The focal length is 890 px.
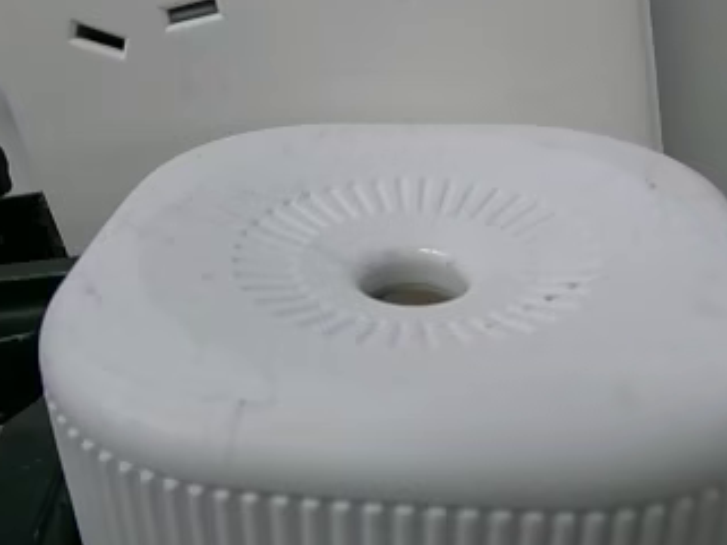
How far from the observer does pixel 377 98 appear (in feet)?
0.345

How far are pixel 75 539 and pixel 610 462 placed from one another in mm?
41

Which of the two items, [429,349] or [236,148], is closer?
[429,349]

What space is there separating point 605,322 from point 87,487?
0.039 m

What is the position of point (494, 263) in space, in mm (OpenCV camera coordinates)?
(10, -1, 72)

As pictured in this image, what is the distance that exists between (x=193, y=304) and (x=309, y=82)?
0.155 ft

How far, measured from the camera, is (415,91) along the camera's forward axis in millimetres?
104

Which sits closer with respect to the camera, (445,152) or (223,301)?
(223,301)

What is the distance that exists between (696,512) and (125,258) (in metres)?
0.047

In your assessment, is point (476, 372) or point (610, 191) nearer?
point (476, 372)

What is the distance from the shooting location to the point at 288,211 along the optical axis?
80 mm

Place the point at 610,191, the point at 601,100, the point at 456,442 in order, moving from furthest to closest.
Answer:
the point at 601,100, the point at 610,191, the point at 456,442

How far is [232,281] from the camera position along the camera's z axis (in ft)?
0.226

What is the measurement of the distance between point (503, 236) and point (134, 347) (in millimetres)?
32

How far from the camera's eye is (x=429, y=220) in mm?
78

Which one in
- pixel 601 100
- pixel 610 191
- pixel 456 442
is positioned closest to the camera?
pixel 456 442

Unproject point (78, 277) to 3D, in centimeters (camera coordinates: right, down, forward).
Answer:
(-2.3, 0.0, 7.1)

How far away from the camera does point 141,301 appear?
6.6 centimetres

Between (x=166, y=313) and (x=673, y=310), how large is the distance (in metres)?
0.037

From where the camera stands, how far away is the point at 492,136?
0.091m

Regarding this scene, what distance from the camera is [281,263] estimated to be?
72 mm

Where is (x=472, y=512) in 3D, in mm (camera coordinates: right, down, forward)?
(7, 15, 54)

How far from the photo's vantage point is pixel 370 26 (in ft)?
0.334
